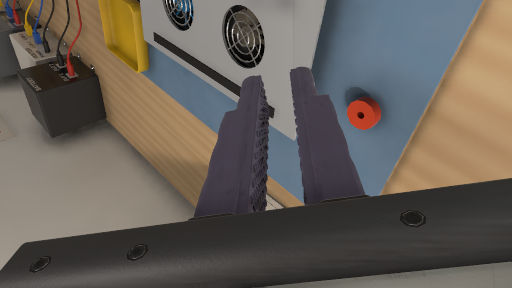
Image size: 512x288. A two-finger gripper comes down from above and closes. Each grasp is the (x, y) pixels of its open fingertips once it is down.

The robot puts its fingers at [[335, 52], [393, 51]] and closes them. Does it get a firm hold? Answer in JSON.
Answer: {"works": false, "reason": "misses"}

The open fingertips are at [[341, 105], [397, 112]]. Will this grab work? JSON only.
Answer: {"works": true}

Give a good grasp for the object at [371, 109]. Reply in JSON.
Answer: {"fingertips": [[352, 87], [384, 133]]}

